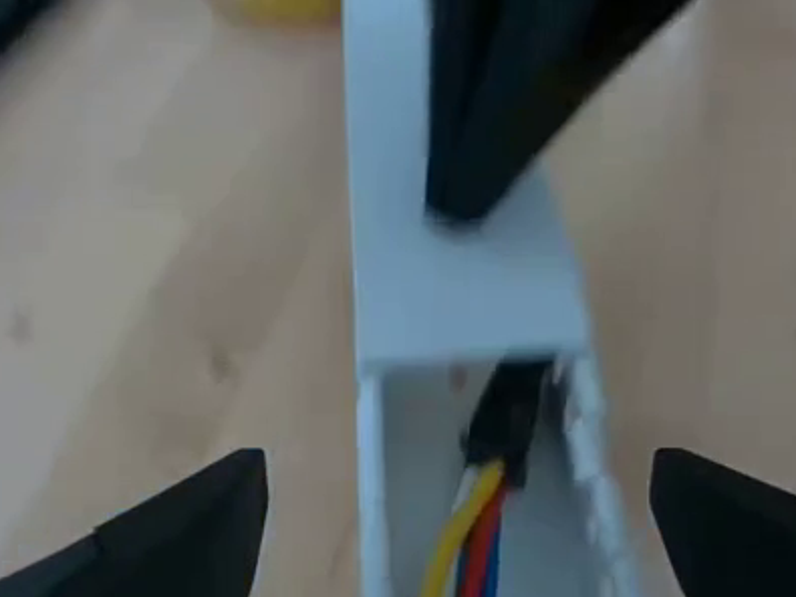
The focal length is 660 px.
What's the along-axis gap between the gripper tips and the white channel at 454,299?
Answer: 0.054 m.
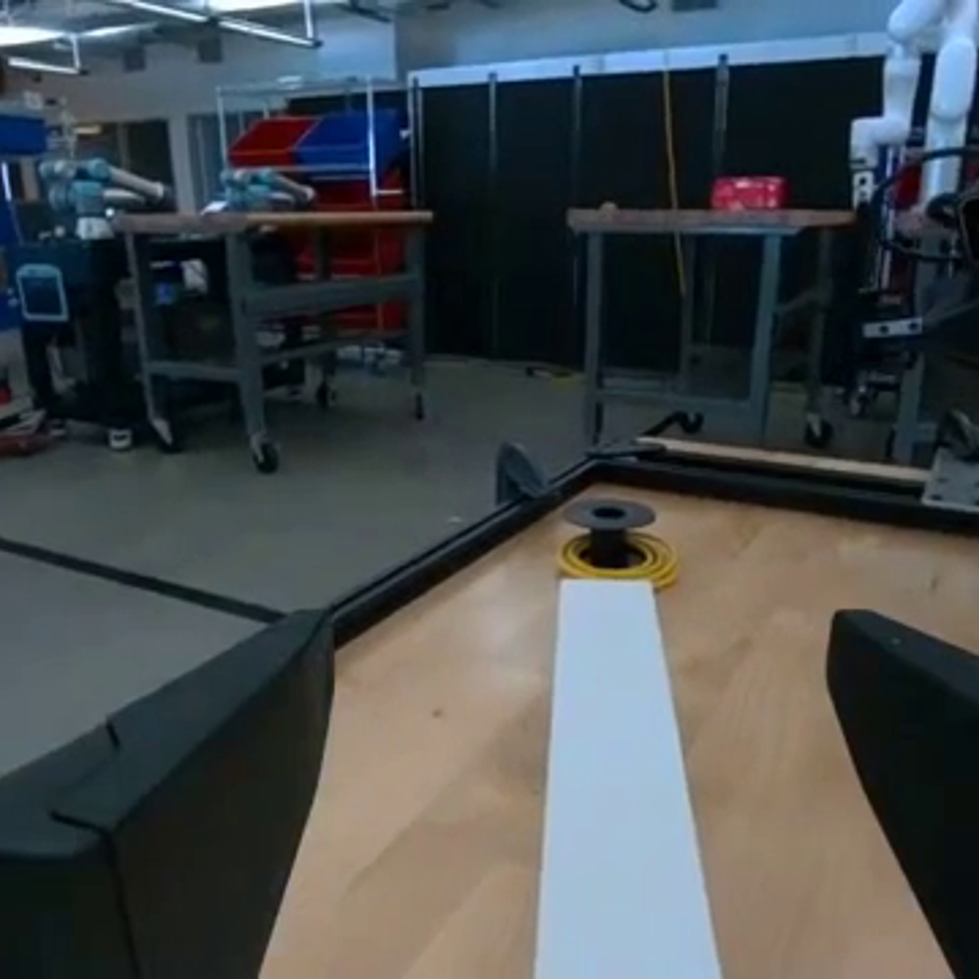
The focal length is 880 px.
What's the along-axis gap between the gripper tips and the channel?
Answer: 0.141 m.
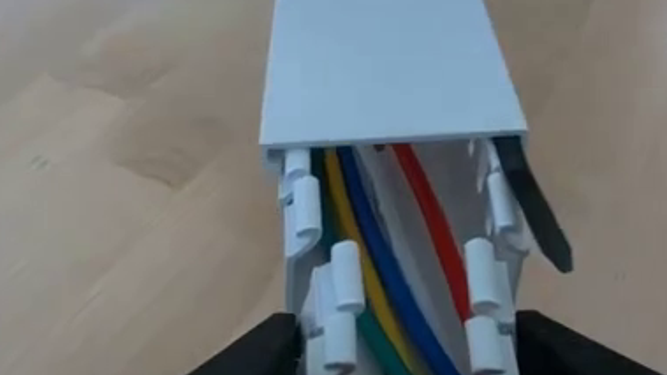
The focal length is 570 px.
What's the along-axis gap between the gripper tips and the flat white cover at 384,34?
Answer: 0.028 m.
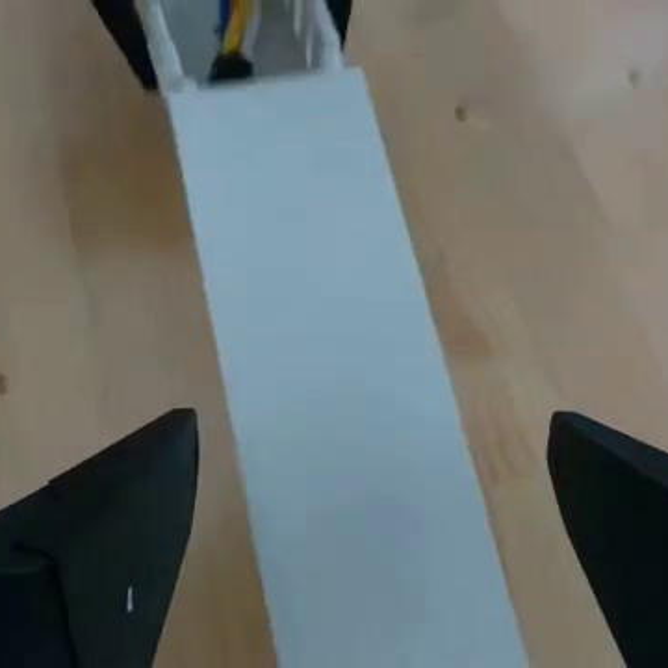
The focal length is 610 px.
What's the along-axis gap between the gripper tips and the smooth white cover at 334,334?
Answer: 0.032 m.
